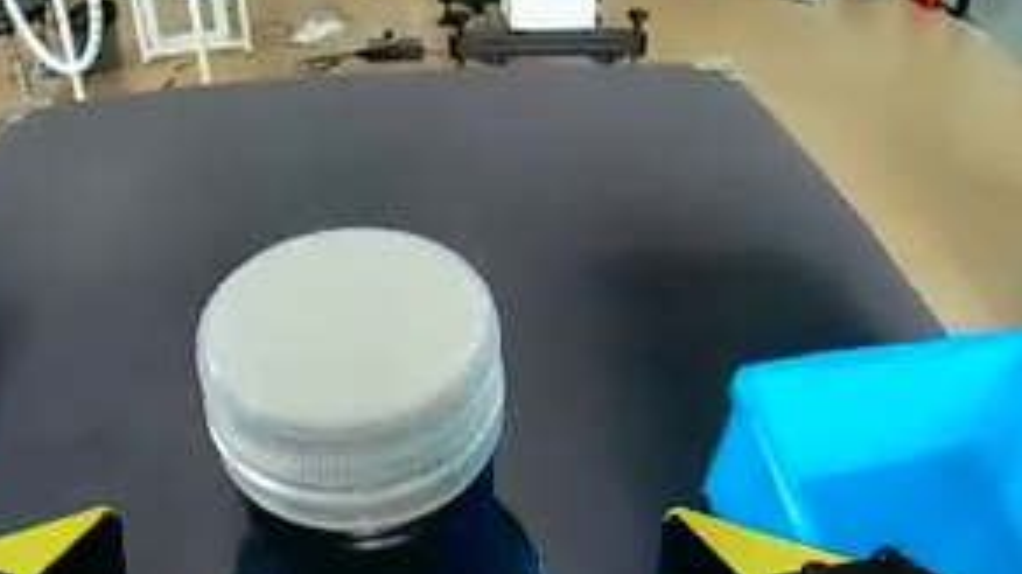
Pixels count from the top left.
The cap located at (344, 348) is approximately 3.7 centimeters in width.
